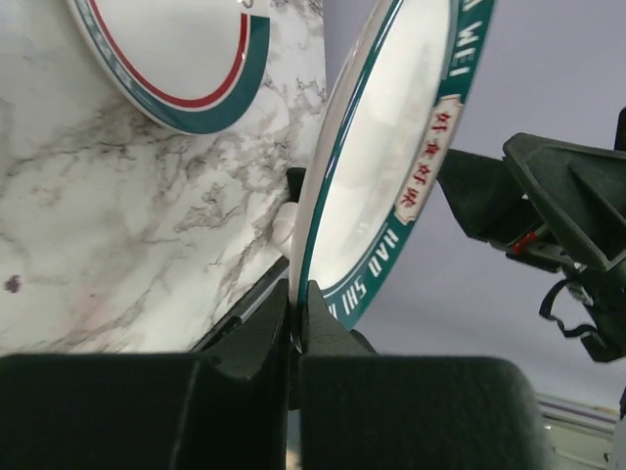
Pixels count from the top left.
Checking: how far is point (51, 223) from point (365, 169)? (in cm) 18.1 cm
Of point (265, 247) and point (51, 223), which sits deeper in the scene? Point (265, 247)
What distance separates point (354, 219) from the camera? (in cm) 20.1 cm
I want to know how far point (365, 169) is from the camera. (in cm) 19.2 cm
